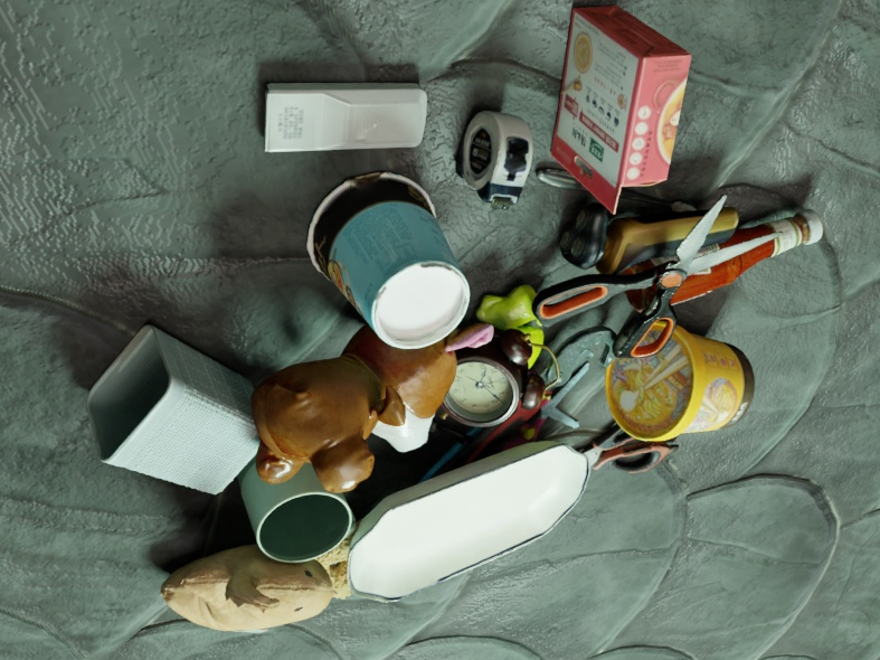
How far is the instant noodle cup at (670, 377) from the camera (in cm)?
104.0
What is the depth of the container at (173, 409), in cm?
83.4
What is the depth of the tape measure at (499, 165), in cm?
81.6
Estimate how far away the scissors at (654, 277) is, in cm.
91.2
